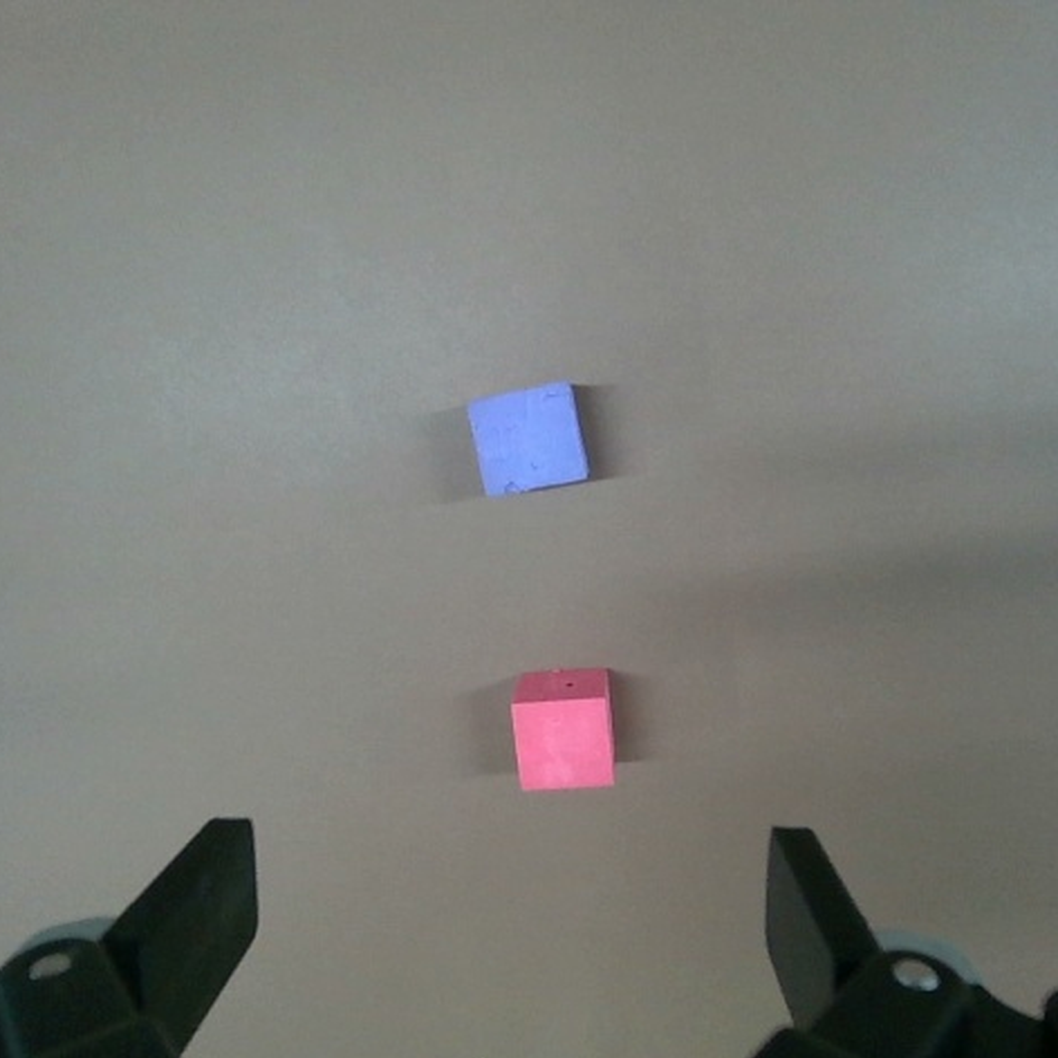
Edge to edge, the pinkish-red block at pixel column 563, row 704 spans 0.063 metres.
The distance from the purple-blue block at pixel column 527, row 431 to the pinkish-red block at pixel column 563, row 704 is 0.172 metres.
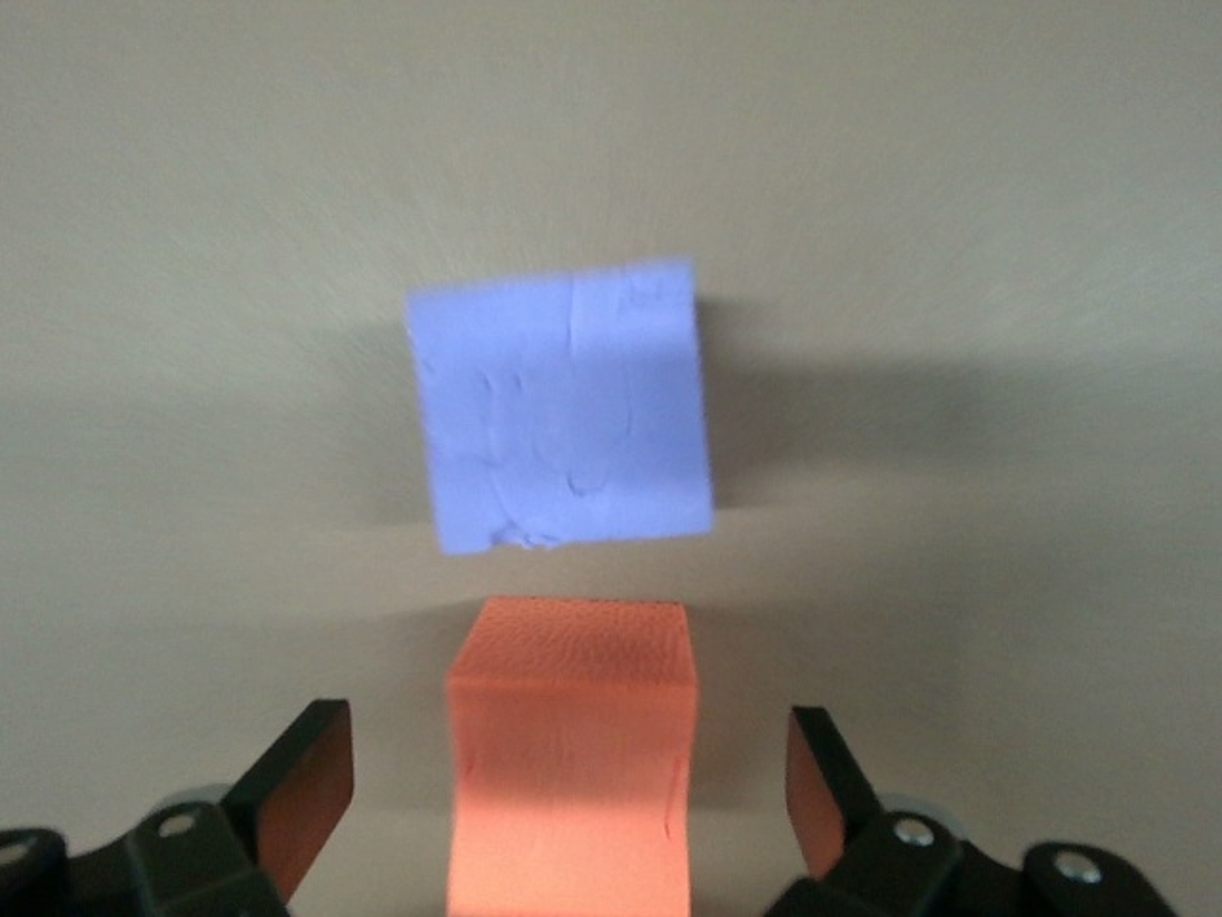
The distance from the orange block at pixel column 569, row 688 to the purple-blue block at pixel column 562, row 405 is 0.065 metres.
